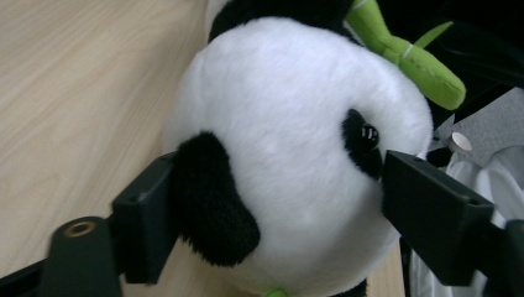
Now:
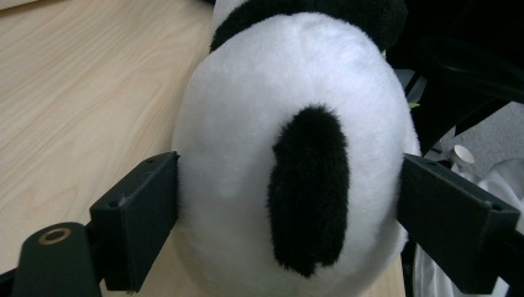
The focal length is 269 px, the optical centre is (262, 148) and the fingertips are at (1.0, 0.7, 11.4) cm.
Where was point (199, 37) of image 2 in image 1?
[192, 15]
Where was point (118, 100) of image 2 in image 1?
[102, 83]
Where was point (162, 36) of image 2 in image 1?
[151, 14]
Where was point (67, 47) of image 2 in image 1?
[47, 24]
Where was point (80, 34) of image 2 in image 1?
[62, 10]
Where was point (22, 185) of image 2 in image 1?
out of view
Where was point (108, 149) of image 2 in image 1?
[91, 134]
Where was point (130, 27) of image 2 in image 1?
[116, 4]
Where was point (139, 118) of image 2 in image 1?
[125, 101]
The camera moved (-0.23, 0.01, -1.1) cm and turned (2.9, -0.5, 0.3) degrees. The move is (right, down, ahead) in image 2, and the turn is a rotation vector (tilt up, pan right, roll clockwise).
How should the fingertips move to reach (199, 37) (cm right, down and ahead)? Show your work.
Match in image 1: (192, 15)
Lens distortion: small
Corrected for the turn = (192, 15) rotated by (-2.9, 0.5, -0.3) degrees = (195, 32)
Shift in y = 32 − 37 = -5 px, too small to triangulate
Estimated depth ≈ 29.7 cm
Right of the camera = (x − centre x) × depth / focal length = (199 − 262) × 29.7 / 269 = -7.0 cm
Down from the camera = (y − centre y) × depth / focal length = (37 − 148) × 29.7 / 269 = -12.3 cm
From the fingertips = (right, down, depth) − fingertips = (-7.0, -12.3, 29.7) − (1.0, 0.7, 11.4) = (-8.0, -13.0, 18.3) cm
Would closing now pinch that exact spot? no
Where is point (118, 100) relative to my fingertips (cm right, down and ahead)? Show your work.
Match in image 1: (102, 83)
Lens distortion: small
Corrected for the turn = (102, 83) rotated by (-2.9, 0.5, -0.3) degrees = (107, 98)
Shift in x = 107 − 118 = -11 px
Pixels from centre = 107 − 262 = -155 px
Depth = (focal length × move right − pixels from centre × move ahead) / shift = (269 × (-0.23) − (-155) × (-1.1)) / (-11) = (-61.87 − 170.5) / (-11) = -232.37 / (-11) = 21.1 cm
Right of the camera = (x − centre x) × depth / focal length = (118 − 262) × 21.1 / 269 = -11.3 cm
Down from the camera = (y − centre y) × depth / focal length = (100 − 148) × 21.1 / 269 = -3.8 cm
From the fingertips = (right, down, depth) − fingertips = (-11.3, -3.8, 21.1) − (1.0, 0.7, 11.4) = (-12.3, -4.5, 9.7) cm
Would closing now pinch that exact spot? no
